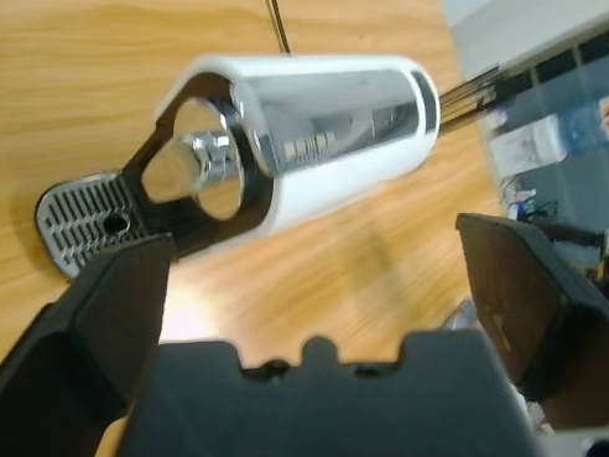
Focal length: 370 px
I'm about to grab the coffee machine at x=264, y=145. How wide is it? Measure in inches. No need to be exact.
4 inches
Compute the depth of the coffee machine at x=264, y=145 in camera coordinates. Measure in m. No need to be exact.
0.18 metres
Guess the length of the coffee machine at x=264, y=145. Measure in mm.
321 millimetres
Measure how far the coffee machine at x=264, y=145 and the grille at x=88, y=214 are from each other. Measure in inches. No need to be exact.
8 inches
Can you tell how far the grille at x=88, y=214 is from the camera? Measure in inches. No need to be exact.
12 inches
